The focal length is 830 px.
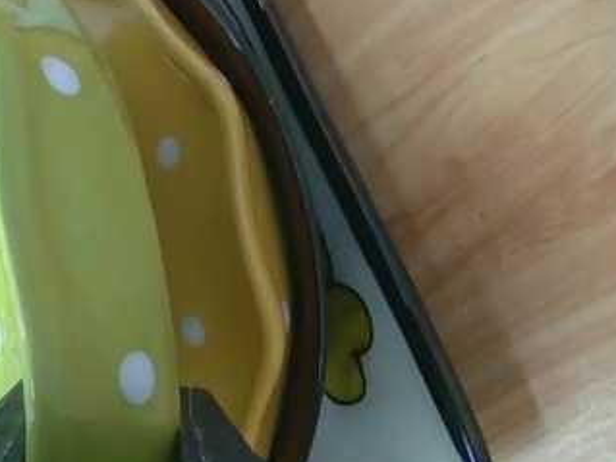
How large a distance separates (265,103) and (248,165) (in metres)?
0.01

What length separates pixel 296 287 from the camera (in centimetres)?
18.3

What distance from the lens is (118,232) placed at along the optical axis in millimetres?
120

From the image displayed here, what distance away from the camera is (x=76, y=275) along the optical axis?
113 mm

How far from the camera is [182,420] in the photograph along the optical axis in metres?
0.12

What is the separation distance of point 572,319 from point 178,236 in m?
0.09

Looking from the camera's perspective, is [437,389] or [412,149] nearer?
[437,389]

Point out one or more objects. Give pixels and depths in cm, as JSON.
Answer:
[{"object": "yellow plate", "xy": [219, 244], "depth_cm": 17.1}]

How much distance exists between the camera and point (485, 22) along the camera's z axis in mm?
202

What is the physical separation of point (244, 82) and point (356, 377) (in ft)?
0.25

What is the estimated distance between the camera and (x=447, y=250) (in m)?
0.21

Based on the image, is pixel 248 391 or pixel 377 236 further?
pixel 377 236

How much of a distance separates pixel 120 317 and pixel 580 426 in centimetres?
12.5

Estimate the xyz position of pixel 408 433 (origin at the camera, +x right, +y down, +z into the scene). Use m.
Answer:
(0.023, 0.048, 0.200)

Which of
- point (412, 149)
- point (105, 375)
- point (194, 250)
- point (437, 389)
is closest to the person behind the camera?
point (105, 375)

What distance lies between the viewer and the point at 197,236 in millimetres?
169

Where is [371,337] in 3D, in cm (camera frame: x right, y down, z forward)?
(1.4, 2.5, 20.2)

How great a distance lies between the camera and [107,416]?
0.359ft
